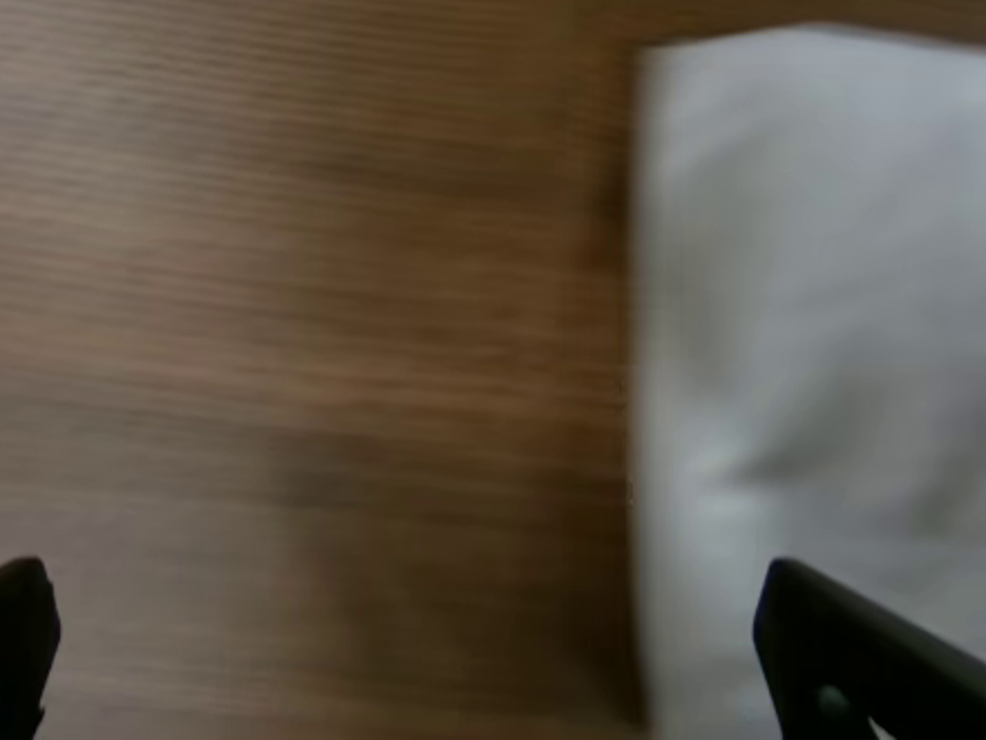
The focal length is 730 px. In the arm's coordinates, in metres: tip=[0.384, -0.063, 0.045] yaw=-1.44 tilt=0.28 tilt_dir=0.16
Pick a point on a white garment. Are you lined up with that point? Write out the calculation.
White garment: at (882, 188)
Where the gripper would land: (409, 454)
Gap right in the picture ~ 0.092 m
Gap up in the picture ~ 0.055 m
Picture right, in the arm's axes = (cos(yaw), sin(yaw)) = (cos(-1.44), sin(-1.44)) = (0.130, -0.991)
Picture up, in the arm's axes = (-sin(yaw), cos(yaw)) = (0.991, 0.130)
Move = gap right * picture right + gap up * picture up = 0.092 * (0.130, -0.991) + 0.055 * (0.991, 0.130) = (0.066, -0.084) m
New position = tip + move = (0.384, -0.063) + (0.066, -0.084) = (0.450, -0.147) m
Distance to move = sqrt(0.066**2 + (-0.084)**2) = 0.107 m
Lined up (within 0.02 m)? 0.107 >= 0.02, so no
